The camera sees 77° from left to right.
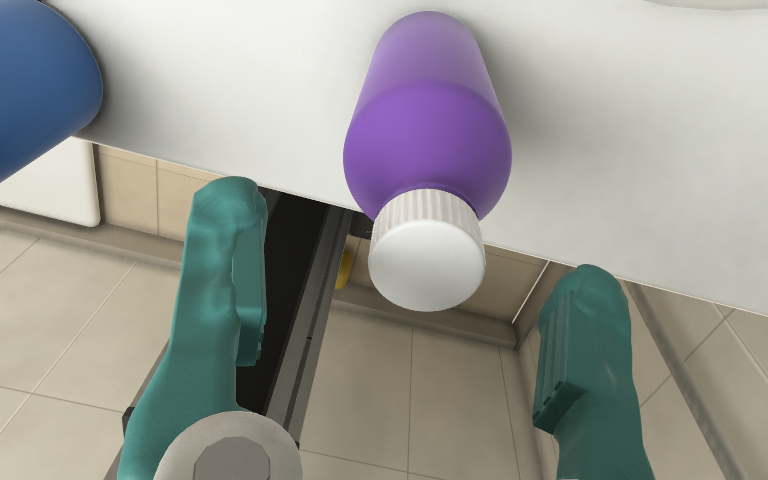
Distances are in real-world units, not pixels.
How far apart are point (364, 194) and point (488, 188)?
4.0 cm

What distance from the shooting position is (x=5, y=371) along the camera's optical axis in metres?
1.131

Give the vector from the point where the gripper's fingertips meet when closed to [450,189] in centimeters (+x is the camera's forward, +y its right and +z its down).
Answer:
(0.5, 1.1, -1.7)

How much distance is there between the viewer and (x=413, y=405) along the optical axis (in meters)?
1.345

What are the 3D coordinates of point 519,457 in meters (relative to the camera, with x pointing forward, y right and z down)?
(1.300, 0.366, 0.588)

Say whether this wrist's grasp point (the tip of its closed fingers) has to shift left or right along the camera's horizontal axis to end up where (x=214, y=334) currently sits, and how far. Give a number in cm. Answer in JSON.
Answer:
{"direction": "left", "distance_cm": 3.5}

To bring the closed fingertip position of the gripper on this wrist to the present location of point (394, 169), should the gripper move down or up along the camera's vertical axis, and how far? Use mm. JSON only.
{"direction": "up", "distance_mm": 25}

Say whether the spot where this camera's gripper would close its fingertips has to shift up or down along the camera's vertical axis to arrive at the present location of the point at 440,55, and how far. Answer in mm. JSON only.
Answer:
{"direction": "up", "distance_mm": 72}

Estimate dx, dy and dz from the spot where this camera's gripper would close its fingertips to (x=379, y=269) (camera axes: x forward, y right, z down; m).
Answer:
(0.000, -0.008, 0.004)

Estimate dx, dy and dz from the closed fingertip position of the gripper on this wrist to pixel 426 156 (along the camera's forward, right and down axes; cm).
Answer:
(1.7, 0.5, -2.8)

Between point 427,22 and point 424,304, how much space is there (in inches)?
6.00

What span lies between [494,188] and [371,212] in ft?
0.134

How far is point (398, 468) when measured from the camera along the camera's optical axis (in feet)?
3.896

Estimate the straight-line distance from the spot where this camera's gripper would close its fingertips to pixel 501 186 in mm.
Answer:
55

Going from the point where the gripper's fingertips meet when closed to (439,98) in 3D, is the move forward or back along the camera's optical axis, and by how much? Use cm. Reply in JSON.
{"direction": "forward", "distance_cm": 2.5}

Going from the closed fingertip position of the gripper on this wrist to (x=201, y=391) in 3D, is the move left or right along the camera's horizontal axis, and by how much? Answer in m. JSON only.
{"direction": "left", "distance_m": 0.034}

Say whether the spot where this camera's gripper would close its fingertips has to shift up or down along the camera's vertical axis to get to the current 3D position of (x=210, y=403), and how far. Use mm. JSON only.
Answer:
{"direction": "down", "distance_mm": 20}

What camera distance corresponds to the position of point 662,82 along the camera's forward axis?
0.865 feet

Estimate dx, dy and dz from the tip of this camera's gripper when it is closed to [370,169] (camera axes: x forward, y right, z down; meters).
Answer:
(0.028, -0.011, -0.026)

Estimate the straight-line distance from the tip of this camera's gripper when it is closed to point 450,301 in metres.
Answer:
0.017
